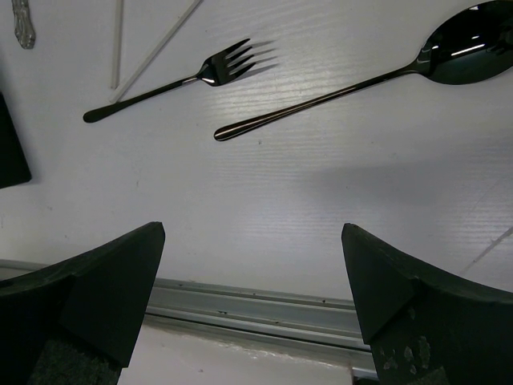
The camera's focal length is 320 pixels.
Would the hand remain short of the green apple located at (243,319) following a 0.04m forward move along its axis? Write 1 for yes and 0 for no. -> not in this picture
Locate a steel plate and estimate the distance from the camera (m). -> not visible
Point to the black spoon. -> (461,50)
